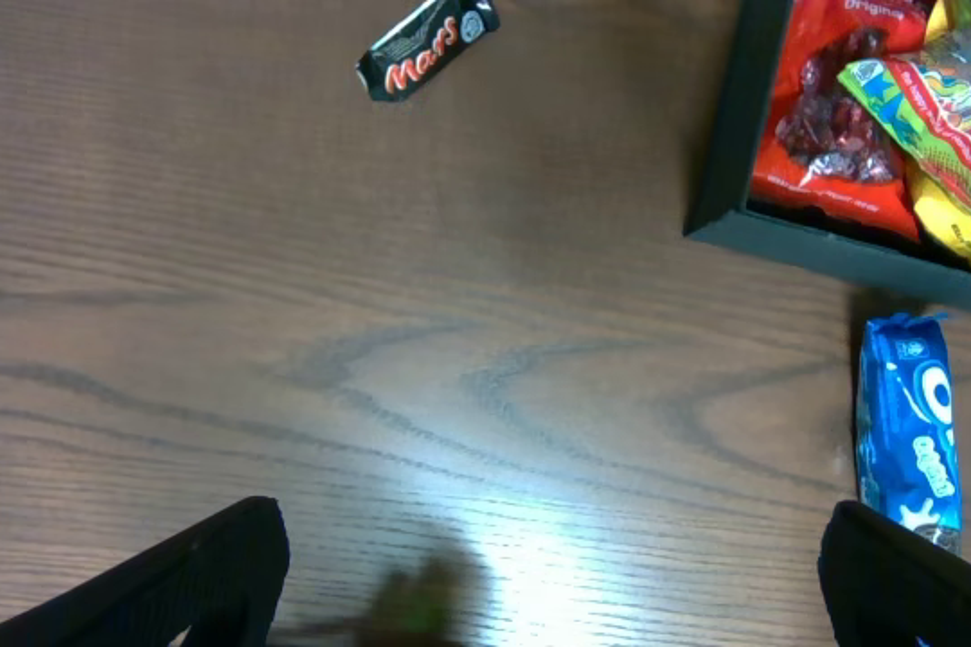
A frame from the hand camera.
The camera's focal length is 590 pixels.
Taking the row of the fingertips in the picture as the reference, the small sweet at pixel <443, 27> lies above it.
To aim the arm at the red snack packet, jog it 14.1 cm right and 1.8 cm up.
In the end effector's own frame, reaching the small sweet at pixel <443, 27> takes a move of 5.6 cm left, 7.8 cm up and 27.1 cm forward.
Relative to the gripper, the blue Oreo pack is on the right.
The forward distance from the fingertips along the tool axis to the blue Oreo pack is 17.3 cm.
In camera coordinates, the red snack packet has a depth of 29.5 cm.
